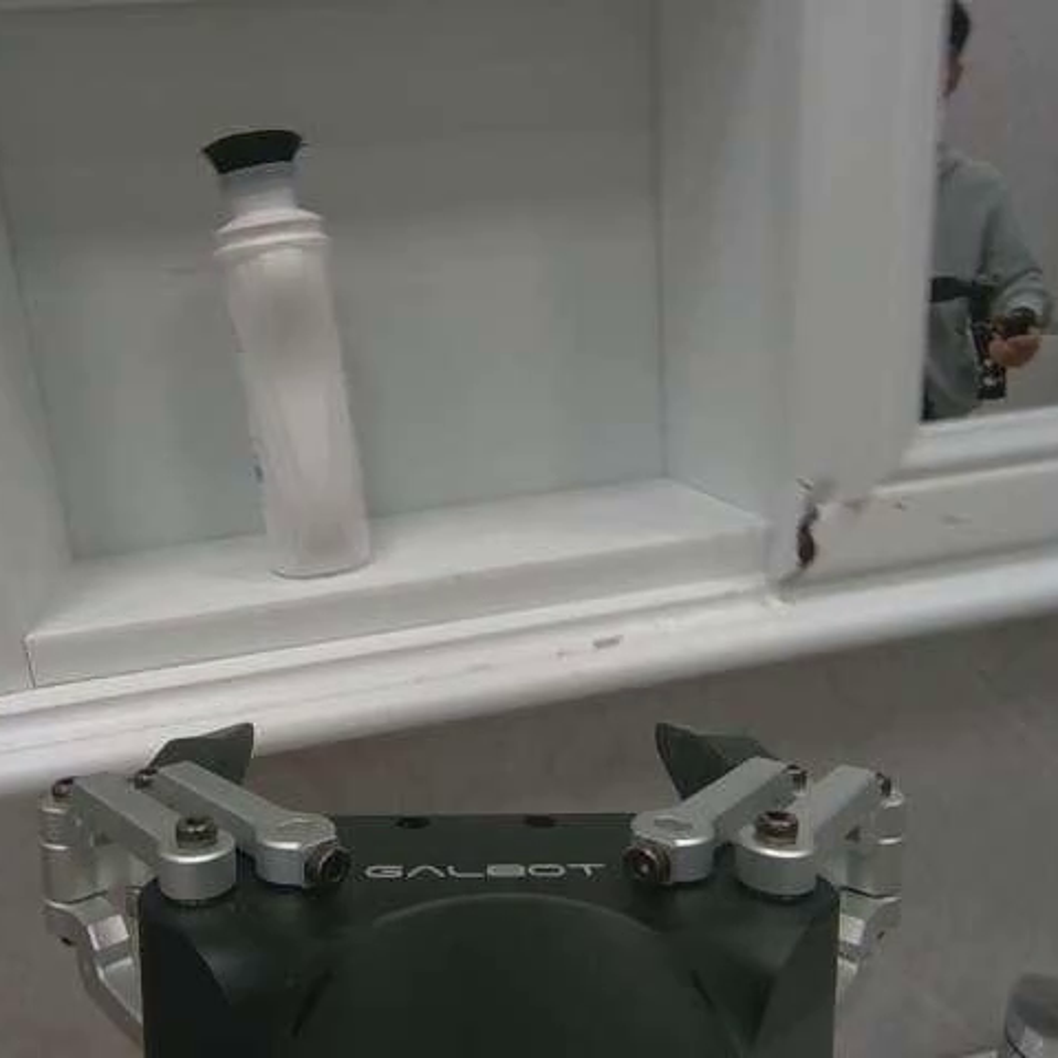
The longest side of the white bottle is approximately 15 centimetres.
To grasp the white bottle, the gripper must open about 3 centimetres.
